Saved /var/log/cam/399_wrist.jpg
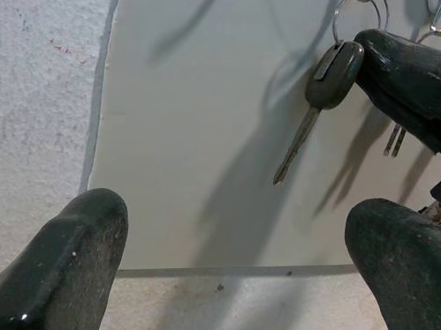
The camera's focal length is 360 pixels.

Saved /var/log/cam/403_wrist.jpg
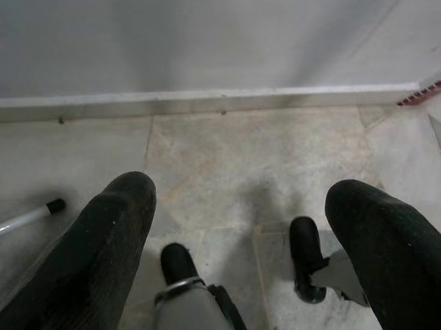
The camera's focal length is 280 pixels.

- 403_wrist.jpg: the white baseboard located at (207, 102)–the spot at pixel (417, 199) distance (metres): 0.605
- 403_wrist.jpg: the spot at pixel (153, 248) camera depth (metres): 0.644
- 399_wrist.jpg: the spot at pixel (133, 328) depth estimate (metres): 0.220
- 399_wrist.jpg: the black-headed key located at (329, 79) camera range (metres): 0.181
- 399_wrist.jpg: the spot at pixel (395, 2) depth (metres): 0.198
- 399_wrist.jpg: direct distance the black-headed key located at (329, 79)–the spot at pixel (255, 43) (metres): 0.041
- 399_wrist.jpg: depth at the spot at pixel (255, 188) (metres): 0.210
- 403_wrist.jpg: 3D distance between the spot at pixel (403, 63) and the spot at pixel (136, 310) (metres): 0.783
